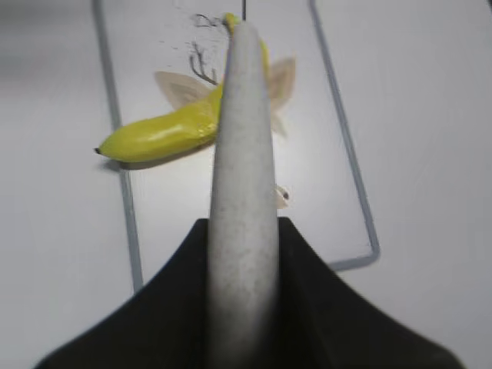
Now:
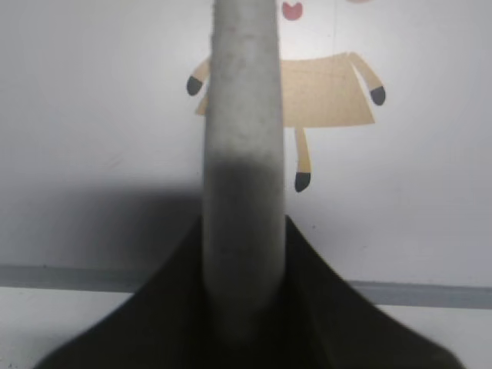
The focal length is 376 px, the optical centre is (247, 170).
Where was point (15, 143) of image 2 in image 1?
[153, 244]
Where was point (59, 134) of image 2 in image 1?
[170, 236]
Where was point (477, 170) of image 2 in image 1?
[318, 214]
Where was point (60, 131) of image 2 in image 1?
[170, 235]
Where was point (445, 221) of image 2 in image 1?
[314, 234]
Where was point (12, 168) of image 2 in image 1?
[153, 254]
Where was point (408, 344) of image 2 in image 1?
on the gripper
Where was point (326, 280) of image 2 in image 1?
on the gripper
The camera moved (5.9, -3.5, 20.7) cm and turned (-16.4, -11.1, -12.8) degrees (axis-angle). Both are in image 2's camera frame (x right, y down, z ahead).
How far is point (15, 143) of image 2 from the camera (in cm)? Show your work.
Same point in image 1: (153, 244)
Lens distortion: small
With the camera's turn undone = (153, 244) rotated by (16.4, 11.1, 12.8) degrees = (226, 122)
Shift in x = 226 - 15 = 211 px
Pixels from centre = 226 - 247 = -21 px
Depth = (focal length × move right - pixels from centre × move ahead) / shift = (376 × 5.9 - (-21) × 20.7) / 211 = (2218.4 - (-434.7)) / 211 = 2653.1 / 211 = 12.6 cm
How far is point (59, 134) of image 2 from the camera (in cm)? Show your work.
Same point in image 1: (170, 236)
Lens distortion: small
With the camera's turn undone = (170, 236) rotated by (16.4, 11.1, 12.8) degrees = (244, 118)
Shift in x = 244 - 59 = 185 px
Pixels from centre = 244 - 247 = -3 px
Depth = (focal length × move right - pixels from centre × move ahead) / shift = (376 × 5.9 - (-3) × 20.7) / 185 = (2218.4 - (-62.1)) / 185 = 2280.5 / 185 = 12.3 cm
